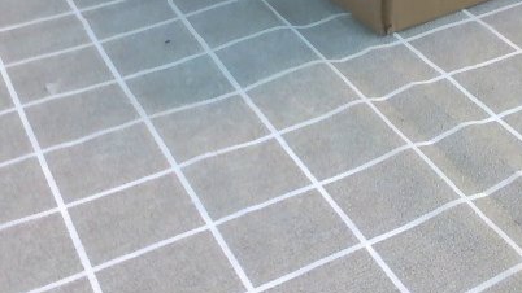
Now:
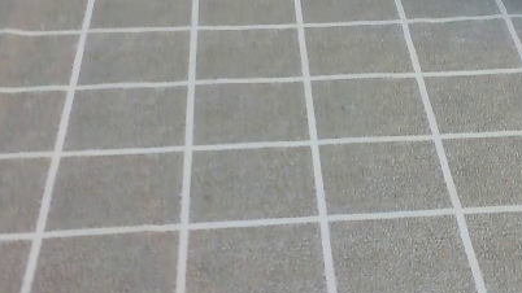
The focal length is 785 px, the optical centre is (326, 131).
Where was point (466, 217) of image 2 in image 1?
out of view
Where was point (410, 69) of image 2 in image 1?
[53, 204]
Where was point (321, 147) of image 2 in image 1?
out of view
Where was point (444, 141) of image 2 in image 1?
[98, 274]
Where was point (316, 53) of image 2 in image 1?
out of view
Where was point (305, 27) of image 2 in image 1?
out of view
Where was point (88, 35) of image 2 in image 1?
out of view
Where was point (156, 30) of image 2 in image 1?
out of view
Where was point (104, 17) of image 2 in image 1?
out of view
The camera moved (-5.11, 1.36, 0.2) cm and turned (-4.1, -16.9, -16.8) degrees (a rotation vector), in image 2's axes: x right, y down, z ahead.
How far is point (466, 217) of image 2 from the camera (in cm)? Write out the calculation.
In image 1: out of view, so can't triangulate
Depth ~ 28.0 cm
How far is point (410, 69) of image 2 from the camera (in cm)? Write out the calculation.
In image 1: (53, 204)
Lens distortion: small
Without the rotation = (53, 204) rotated by (4.1, 16.9, 16.8) degrees = (291, 101)
Disparity in x = 291 - 410 = -119 px
Pixels from centre = 291 - 326 = -35 px
Depth = (focal length * move right - pixels from centre * move ahead) / disparity = (785 * (-5.11) - (-35) * 0.2) / (-119) = (-4011.35 - (-7)) / (-119) = -4004.35 / (-119) = 33.6 cm
